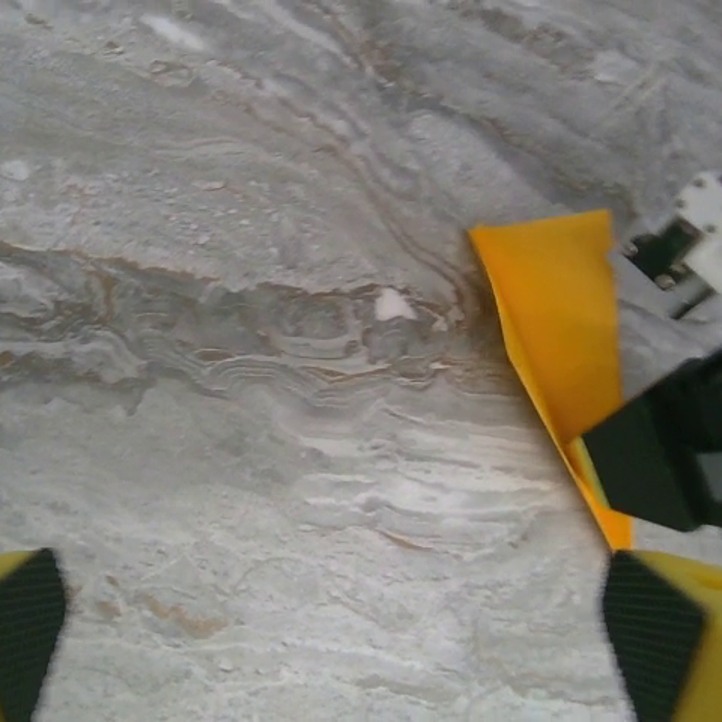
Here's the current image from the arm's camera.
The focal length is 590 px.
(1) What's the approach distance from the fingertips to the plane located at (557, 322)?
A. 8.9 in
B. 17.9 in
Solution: A
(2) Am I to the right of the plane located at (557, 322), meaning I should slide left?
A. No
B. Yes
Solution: A
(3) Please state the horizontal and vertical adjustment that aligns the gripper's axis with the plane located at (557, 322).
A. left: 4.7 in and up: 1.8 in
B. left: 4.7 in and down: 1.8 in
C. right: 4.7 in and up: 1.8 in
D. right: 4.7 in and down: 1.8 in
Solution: D
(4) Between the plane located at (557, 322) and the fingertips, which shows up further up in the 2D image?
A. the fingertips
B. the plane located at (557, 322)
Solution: B
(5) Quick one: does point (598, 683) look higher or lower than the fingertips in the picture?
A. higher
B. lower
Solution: B
